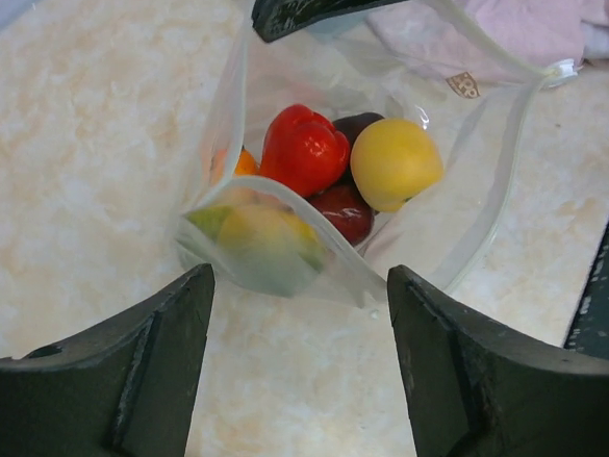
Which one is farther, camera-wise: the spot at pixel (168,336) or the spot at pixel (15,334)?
spot at pixel (15,334)
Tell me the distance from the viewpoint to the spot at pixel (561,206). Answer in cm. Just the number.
43.3
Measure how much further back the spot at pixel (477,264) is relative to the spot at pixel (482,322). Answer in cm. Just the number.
31.1
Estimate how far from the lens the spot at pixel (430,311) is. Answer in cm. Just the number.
10.3
